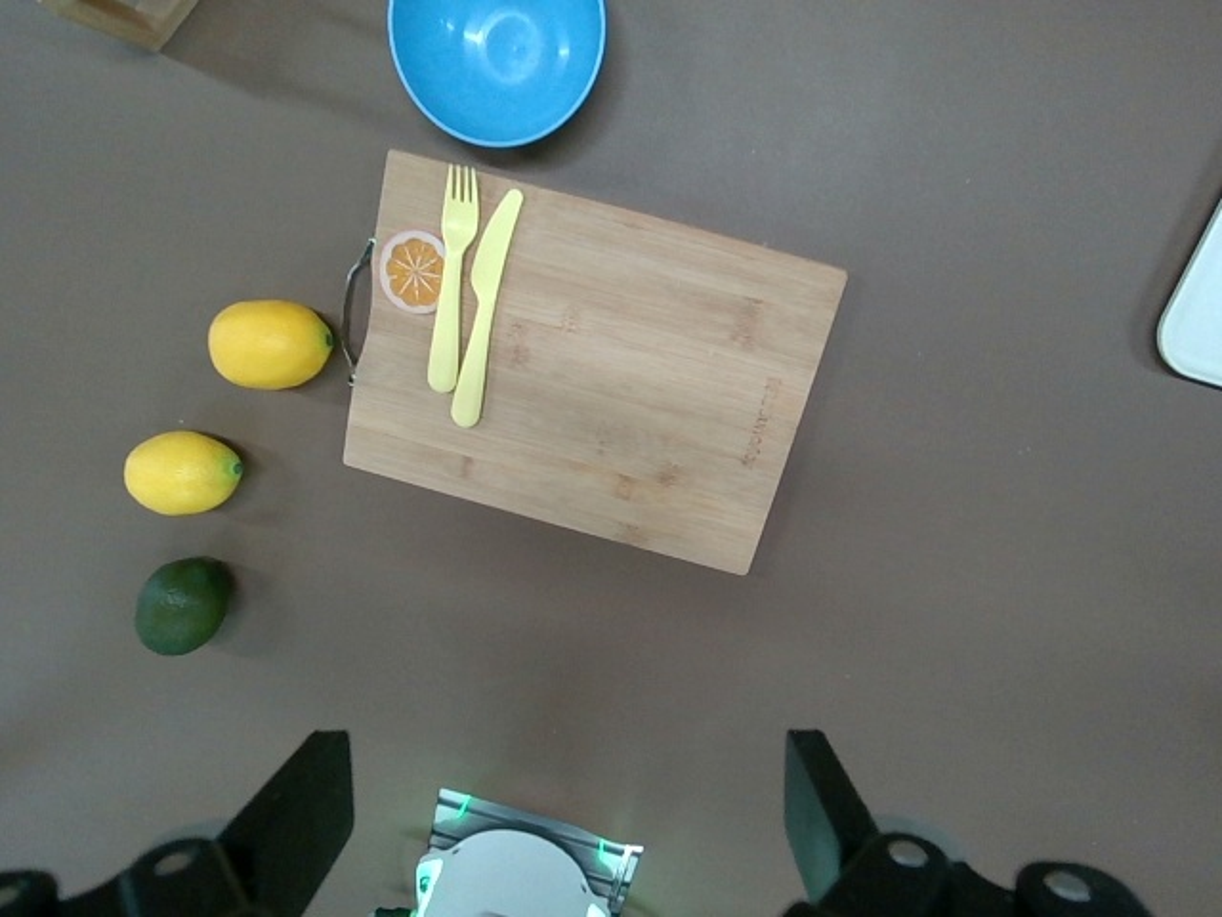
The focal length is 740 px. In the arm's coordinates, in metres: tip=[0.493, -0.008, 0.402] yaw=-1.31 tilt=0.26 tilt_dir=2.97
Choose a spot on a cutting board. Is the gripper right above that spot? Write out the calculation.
Cutting board: at (659, 344)
Spot straight below the gripper: (662, 379)
Error right in the image: about -0.002 m
Error up in the image: about 0.025 m
Image right, in the arm's axes = (cos(yaw), sin(yaw)) = (cos(-1.31), sin(-1.31)) = (0.258, -0.966)
Image up, in the arm's axes = (-sin(yaw), cos(yaw)) = (0.966, 0.258)
Move = error right * image right + error up * image up = -0.002 * (0.258, -0.966) + 0.025 * (0.966, 0.258) = (0.024, 0.008) m
Goal = tip + move = (0.493, -0.008) + (0.024, 0.008) = (0.517, 0.000) m
Length of the move = sqrt(0.024^2 + 0.008^2) = 0.025 m
Lined up (within 0.02 m)? 0.025 >= 0.02, so no
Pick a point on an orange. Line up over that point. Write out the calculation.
Orange: at (413, 256)
Spot straight below the gripper: (662, 379)
Error right in the image: about -0.177 m
Error up in the image: about 0.089 m
Image right, in the arm's axes = (cos(yaw), sin(yaw)) = (cos(-1.31), sin(-1.31)) = (0.258, -0.966)
Image up, in the arm's axes = (-sin(yaw), cos(yaw)) = (0.966, 0.258)
Move = error right * image right + error up * image up = -0.177 * (0.258, -0.966) + 0.089 * (0.966, 0.258) = (0.040, 0.194) m
Goal = tip + move = (0.493, -0.008) + (0.040, 0.194) = (0.533, 0.186) m
Length of the move = sqrt(0.040^2 + 0.194^2) = 0.198 m
Lined up already (within 0.02 m)? 0.198 >= 0.02, so no
